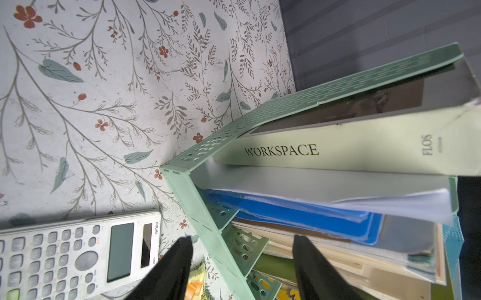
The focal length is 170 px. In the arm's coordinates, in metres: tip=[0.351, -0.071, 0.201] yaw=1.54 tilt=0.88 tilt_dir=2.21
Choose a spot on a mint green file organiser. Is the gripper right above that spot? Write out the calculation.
Mint green file organiser: at (216, 227)
Where the gripper would land: (146, 192)
Error right in the picture ≈ 0.052 m
Error up in the picture ≈ -0.032 m
Picture right, in the arm's axes = (cos(yaw), sin(yaw)) = (cos(1.54), sin(1.54)) = (0.031, 1.000)
Picture up, in the arm's axes = (-sin(yaw), cos(yaw)) = (-1.000, 0.031)
Move = error right × picture right + error up × picture up = 0.052 × (0.031, 1.000) + (-0.032) × (-1.000, 0.031) = (0.034, 0.051) m
Target = tip + move = (0.351, -0.071) + (0.034, 0.051) = (0.385, -0.020) m
Length of the move = √(0.034² + 0.051²) = 0.061 m
Lined up (within 0.02 m)? 0.061 ≥ 0.02, so no
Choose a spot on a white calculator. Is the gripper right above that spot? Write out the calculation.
White calculator: at (72, 259)
Where the gripper would land: (146, 192)
Error right in the picture ≈ -0.070 m
Error up in the picture ≈ -0.053 m
Picture right, in the arm's axes = (cos(yaw), sin(yaw)) = (cos(1.54), sin(1.54)) = (0.031, 1.000)
Picture up, in the arm's axes = (-sin(yaw), cos(yaw)) = (-1.000, 0.031)
Move = error right × picture right + error up × picture up = -0.070 × (0.031, 1.000) + (-0.053) × (-1.000, 0.031) = (0.051, -0.072) m
Target = tip + move = (0.351, -0.071) + (0.051, -0.072) = (0.402, -0.143) m
Length of the move = √(0.051² + (-0.072)²) = 0.088 m
Lined up (within 0.02 m)? 0.088 ≥ 0.02, so no
